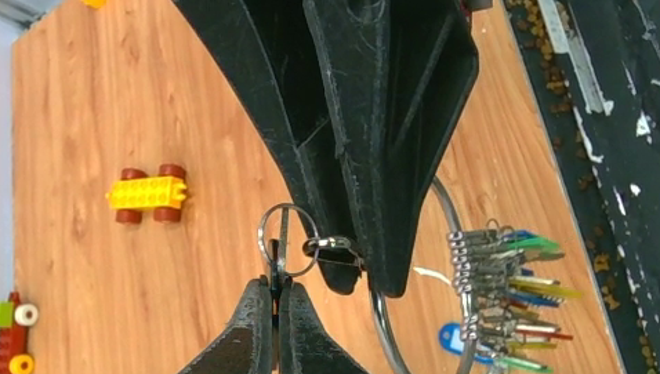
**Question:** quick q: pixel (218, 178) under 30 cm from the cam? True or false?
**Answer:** false

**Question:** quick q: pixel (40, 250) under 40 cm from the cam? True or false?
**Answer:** false

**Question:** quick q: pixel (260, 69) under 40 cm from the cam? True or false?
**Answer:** true

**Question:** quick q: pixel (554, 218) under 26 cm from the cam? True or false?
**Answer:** false

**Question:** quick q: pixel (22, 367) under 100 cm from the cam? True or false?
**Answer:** true

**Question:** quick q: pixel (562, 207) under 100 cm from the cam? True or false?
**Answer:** true

